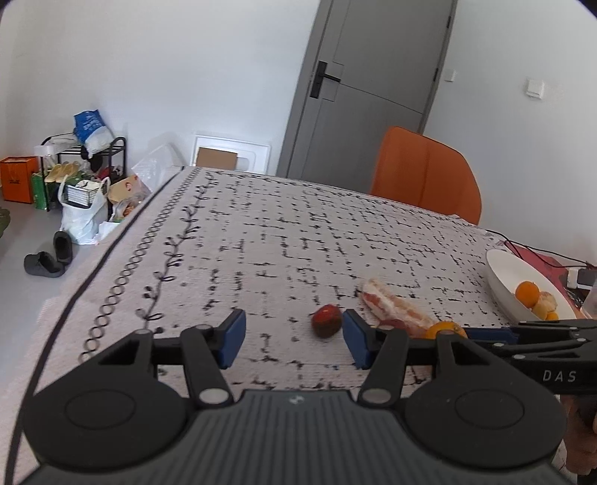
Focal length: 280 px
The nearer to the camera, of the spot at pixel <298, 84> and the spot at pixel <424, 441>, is the spot at pixel <424, 441>.
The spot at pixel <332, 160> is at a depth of 1.70 metres.
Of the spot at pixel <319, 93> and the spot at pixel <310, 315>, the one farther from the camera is the spot at pixel <319, 93>.
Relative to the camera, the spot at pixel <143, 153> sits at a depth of 1.52 metres.
